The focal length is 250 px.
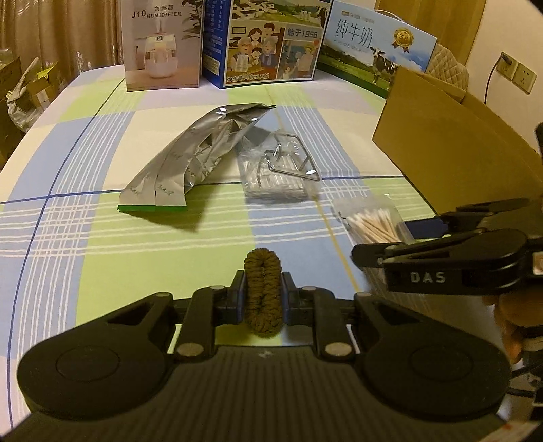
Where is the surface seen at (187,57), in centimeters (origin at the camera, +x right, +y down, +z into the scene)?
(-12.9, -26.1, 34.8)

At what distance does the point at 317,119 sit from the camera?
1.212ft

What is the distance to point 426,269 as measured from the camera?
116 millimetres

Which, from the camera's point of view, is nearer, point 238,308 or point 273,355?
point 273,355

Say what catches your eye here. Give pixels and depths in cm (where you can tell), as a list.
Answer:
- brown hair tie (263, 292)
- humidifier carton (160, 44): 31.6 cm
- checked tablecloth (102, 245): 18.2 cm
- crumpled silver foil pouch (190, 160): 18.5 cm

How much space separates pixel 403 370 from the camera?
1.84 inches

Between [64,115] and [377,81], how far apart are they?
2.164 feet

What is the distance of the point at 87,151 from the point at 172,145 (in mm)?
153

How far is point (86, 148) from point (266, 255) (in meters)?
0.27

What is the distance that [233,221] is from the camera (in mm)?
220

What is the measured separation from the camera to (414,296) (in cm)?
18.8

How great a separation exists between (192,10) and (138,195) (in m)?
0.31

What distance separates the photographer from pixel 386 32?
1.348 ft

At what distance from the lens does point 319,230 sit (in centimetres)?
22.7

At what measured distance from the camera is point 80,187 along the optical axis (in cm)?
21.8

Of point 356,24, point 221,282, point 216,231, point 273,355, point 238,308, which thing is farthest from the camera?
point 356,24

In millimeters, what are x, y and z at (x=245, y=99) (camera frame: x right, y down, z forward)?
(-32, -190, 383)

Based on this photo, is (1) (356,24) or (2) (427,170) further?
(1) (356,24)
